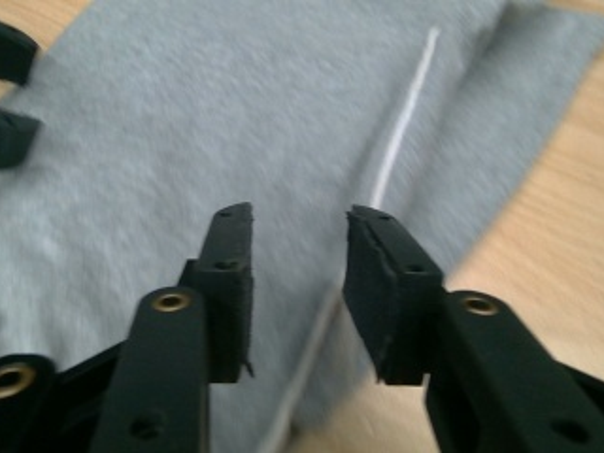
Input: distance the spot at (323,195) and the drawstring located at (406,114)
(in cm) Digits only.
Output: 6
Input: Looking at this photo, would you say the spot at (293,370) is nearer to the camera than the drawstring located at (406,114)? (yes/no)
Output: yes
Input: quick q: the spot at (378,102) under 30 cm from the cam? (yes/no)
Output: yes
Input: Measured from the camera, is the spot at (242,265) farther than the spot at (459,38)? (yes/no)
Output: no
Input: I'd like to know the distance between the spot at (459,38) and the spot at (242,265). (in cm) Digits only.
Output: 19
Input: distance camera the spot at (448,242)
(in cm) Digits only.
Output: 17
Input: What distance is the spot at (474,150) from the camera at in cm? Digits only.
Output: 19
